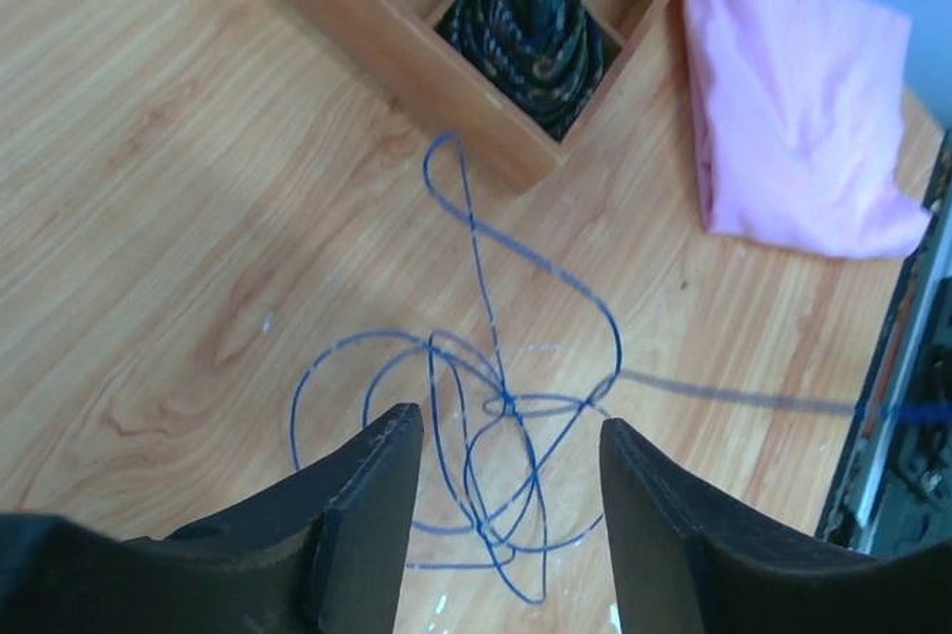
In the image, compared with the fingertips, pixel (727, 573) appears lower.
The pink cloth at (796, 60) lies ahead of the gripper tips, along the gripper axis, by 35.7 centimetres.
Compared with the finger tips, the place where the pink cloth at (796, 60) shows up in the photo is higher.
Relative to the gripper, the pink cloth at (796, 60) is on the right.
